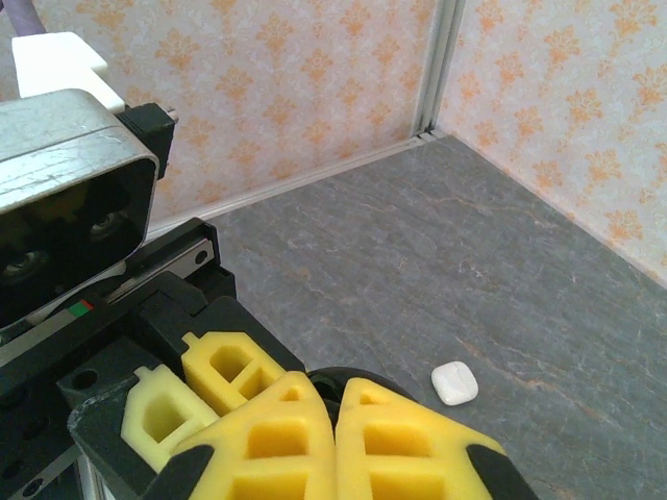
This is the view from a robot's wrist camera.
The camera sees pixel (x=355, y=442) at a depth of 2.5 in.
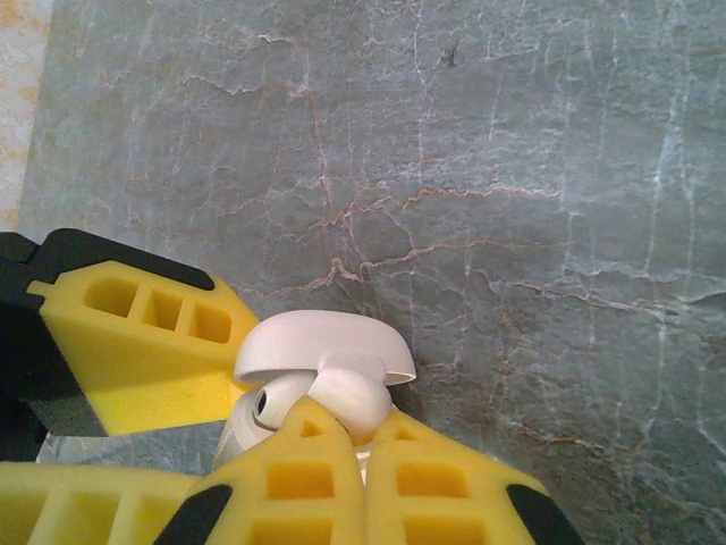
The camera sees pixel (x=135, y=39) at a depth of 10.4 in.
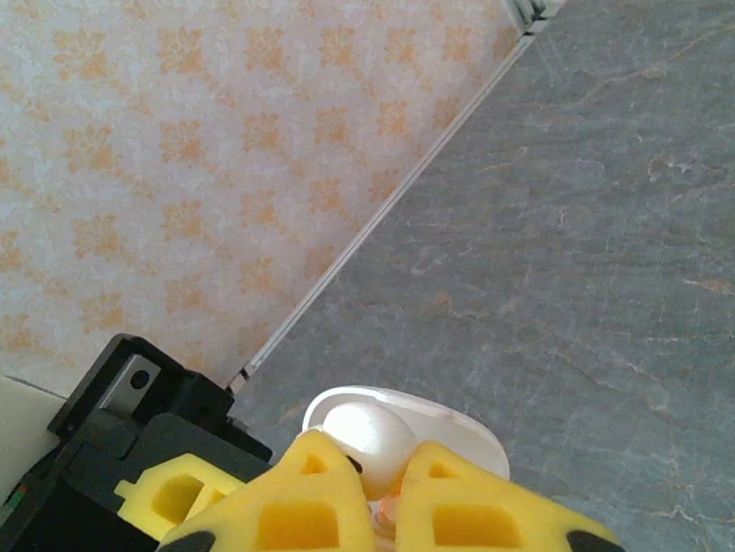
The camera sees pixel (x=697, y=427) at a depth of 13.3 in.
